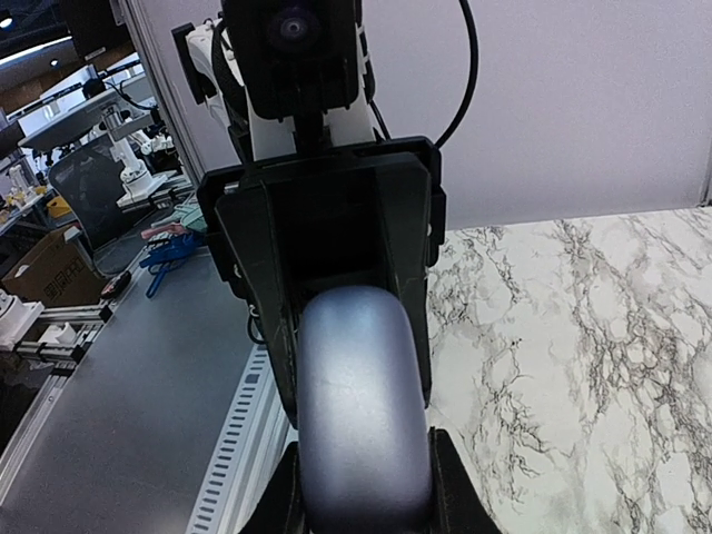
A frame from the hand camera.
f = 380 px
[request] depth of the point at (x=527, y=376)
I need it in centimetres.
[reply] 37.6 centimetres
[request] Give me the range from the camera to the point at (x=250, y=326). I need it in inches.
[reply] 21.9 inches
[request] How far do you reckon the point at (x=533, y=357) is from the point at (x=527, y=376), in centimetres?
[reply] 2.7 centimetres
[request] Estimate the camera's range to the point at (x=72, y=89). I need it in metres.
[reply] 2.946 metres
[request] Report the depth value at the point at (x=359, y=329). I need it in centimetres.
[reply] 7.8 centimetres
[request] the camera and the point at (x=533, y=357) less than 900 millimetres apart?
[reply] yep
